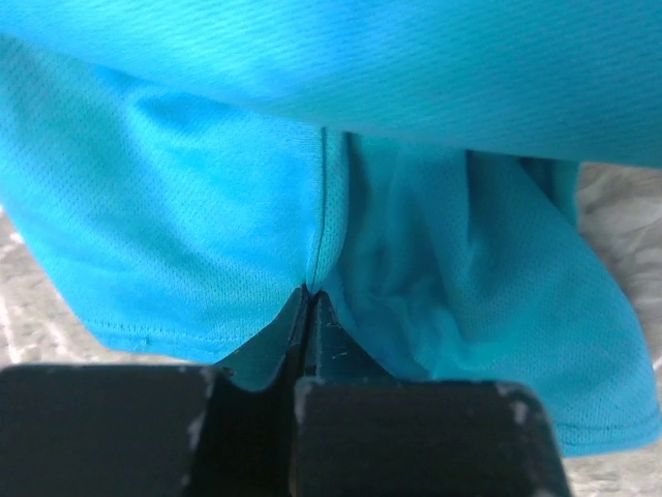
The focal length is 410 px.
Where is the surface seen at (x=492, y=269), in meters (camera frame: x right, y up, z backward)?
(0.053, -0.006, -0.132)

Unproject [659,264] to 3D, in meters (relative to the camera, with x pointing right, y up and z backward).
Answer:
(0.121, -0.005, -0.147)

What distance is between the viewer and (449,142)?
0.10m

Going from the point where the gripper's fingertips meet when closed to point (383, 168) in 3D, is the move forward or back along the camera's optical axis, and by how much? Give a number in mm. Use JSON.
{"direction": "back", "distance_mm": 20}

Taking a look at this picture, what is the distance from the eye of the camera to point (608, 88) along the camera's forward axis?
0.09 m

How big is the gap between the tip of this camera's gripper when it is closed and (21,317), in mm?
142

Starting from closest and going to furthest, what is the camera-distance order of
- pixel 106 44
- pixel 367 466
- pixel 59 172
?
1. pixel 367 466
2. pixel 106 44
3. pixel 59 172

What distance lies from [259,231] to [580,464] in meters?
0.20

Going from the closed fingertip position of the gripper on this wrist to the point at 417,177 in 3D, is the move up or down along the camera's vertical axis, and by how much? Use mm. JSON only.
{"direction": "up", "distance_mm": 41}

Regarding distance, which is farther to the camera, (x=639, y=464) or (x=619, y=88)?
(x=639, y=464)

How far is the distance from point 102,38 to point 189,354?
0.382ft

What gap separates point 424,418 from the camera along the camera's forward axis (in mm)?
32

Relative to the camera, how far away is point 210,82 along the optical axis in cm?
9.9

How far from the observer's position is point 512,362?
14.2 cm

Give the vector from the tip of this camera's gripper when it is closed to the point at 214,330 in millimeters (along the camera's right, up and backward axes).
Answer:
(-38, -13, -5)

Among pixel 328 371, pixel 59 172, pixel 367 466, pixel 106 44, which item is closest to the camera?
pixel 367 466

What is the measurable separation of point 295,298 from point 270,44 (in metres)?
0.07

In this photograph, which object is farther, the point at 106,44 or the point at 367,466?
the point at 106,44

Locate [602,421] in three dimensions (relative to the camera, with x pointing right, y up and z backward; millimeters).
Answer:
(96, -60, -141)

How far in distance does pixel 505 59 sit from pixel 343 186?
5.6 centimetres

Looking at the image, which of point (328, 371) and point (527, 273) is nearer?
point (328, 371)

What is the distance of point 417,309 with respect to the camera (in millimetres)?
146

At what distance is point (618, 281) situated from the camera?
151 mm

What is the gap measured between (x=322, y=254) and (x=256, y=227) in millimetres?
24

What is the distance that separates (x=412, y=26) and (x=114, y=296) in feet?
0.45

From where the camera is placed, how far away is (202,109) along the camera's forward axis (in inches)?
4.85

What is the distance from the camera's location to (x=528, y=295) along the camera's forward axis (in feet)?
0.43
